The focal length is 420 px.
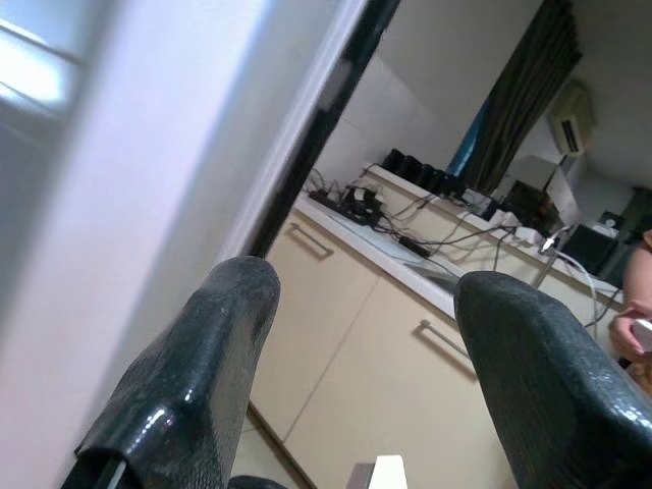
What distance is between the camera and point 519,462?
7.4cm

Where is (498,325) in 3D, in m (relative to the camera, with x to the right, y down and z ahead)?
(0.033, 0.015, 0.081)

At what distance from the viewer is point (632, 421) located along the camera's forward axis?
5.8 centimetres

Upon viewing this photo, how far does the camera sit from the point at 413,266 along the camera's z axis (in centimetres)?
110.1

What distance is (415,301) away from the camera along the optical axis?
1006mm

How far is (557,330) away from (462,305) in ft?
0.120

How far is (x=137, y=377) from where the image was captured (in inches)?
2.39

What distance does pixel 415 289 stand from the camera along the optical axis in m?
1.006

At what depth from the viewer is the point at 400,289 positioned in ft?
3.369

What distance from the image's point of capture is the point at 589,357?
64 mm

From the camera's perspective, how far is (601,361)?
0.063 meters

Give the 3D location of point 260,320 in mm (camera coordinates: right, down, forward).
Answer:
(-14, 15, 86)

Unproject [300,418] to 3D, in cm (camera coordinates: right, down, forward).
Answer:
(-7.2, 45.1, 109.7)

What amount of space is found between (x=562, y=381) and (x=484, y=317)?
0.028 meters
